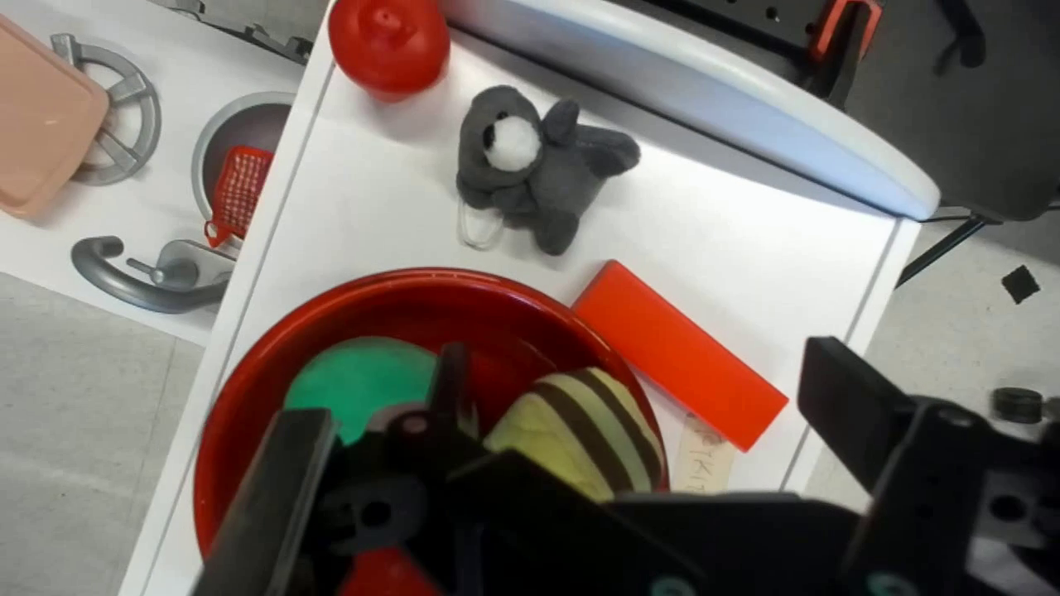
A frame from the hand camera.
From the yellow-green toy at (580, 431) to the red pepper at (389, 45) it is 0.14 m.
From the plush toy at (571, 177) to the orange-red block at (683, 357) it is 0.09 m.
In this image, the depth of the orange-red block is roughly 0.24 m.
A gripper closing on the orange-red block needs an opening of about 0.03 m.
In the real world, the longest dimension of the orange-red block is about 0.09 m.
